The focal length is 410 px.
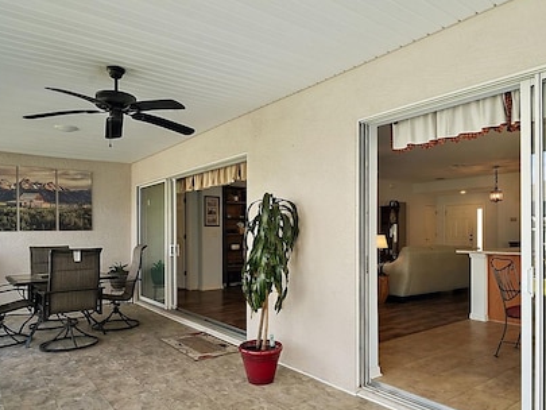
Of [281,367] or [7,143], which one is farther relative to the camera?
[7,143]

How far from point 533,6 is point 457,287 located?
6.46 metres

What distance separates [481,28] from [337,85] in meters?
1.19

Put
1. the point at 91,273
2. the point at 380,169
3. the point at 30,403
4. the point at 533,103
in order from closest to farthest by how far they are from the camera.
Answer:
the point at 533,103 < the point at 30,403 < the point at 91,273 < the point at 380,169

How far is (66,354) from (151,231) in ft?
10.2

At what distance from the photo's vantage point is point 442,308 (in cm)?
644

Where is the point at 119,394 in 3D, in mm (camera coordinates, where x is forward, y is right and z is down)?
(3163, -1211, 1500)

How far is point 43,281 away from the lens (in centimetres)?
478

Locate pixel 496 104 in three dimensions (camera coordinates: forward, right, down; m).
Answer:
(2.79, 1.51, -0.67)

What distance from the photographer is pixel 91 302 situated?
460 centimetres

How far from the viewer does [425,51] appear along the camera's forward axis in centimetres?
286

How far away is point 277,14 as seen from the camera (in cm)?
256

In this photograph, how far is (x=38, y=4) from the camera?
2.44 meters

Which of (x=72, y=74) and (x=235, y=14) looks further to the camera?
(x=72, y=74)

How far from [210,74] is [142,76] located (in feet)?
1.90

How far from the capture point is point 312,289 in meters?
3.61

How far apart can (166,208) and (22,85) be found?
3.20 metres

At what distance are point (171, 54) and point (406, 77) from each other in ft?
5.64

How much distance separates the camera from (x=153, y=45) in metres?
2.98

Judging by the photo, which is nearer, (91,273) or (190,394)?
(190,394)

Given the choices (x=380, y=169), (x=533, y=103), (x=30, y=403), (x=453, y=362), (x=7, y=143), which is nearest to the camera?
(x=533, y=103)

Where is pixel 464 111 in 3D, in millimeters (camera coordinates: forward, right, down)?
(2975, 1379, -665)

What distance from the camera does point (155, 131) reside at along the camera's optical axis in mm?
5268
